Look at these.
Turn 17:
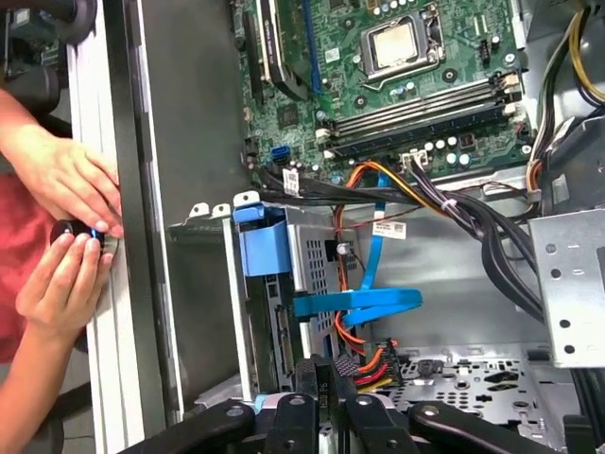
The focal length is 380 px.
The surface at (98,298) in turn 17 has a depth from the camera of 0.497 metres.
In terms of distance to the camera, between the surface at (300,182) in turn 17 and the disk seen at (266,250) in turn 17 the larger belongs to the surface at (300,182) in turn 17.
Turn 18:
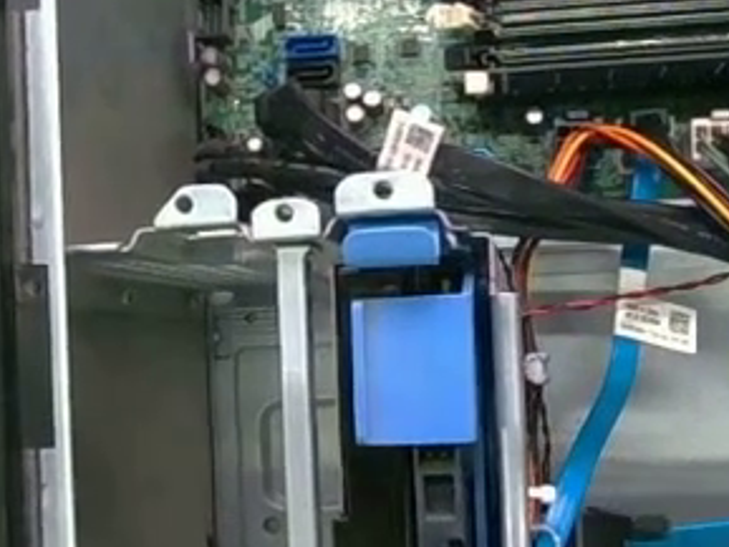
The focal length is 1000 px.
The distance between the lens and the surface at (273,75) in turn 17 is 0.299 metres.
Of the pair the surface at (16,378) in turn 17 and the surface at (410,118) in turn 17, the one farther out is the surface at (16,378) in turn 17.
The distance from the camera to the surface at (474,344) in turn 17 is 0.312 metres.
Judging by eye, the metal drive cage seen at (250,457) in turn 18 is 0.336 metres from the camera.
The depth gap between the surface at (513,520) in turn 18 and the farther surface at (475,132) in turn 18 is 0.136 metres.
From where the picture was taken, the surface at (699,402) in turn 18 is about 0.323 metres away.
